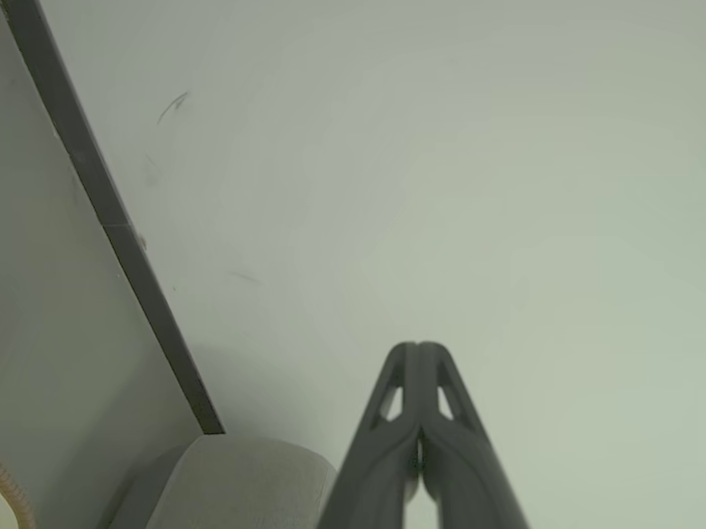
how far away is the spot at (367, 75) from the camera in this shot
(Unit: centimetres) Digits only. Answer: 64.5
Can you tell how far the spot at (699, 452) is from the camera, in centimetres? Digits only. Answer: 85.0
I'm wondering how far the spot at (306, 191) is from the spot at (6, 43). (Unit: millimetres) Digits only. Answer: 409
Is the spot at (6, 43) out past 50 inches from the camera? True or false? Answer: false
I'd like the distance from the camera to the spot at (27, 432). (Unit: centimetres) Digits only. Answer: 66.9
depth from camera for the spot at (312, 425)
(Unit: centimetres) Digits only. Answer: 98.5
